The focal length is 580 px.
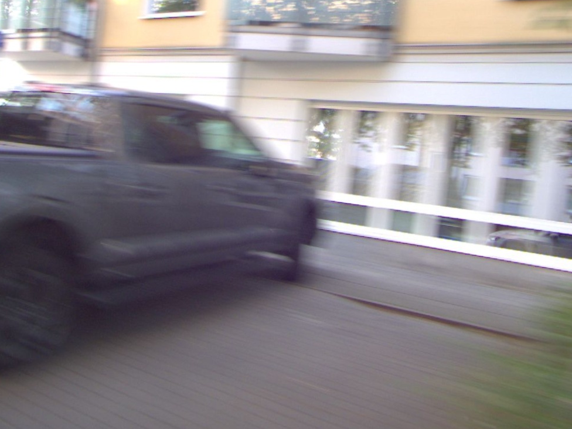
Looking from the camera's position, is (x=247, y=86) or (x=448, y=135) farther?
(x=247, y=86)

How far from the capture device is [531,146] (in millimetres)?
13267

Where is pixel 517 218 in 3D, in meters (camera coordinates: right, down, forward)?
(3.19, 0.04, 7.99)

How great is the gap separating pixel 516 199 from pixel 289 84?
13.1 feet

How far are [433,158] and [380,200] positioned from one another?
1.03 m

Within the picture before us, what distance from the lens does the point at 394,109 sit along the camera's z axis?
8.88 metres

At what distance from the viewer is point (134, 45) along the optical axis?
1146cm

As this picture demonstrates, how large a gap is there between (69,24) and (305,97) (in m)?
5.53

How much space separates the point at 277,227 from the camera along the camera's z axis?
6.26 meters

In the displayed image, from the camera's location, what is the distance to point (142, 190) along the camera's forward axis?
14.8 ft

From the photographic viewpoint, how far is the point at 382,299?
21.5ft

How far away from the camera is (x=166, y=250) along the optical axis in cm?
483

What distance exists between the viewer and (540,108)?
25.1ft

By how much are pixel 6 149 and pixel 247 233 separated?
2.40 metres

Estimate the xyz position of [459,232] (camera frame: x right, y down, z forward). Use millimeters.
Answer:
(2598, 258, 8709)

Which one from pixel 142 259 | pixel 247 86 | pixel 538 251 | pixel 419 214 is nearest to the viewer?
pixel 142 259

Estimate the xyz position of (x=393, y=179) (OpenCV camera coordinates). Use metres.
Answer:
(1.65, -0.53, 8.88)

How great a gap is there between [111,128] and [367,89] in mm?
5333

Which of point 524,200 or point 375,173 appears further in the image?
point 375,173

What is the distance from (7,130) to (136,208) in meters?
1.59

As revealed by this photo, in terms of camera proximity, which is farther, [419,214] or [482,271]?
[419,214]

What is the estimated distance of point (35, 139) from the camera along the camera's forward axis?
473 cm

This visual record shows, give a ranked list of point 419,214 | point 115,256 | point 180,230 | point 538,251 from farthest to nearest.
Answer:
1. point 419,214
2. point 538,251
3. point 180,230
4. point 115,256
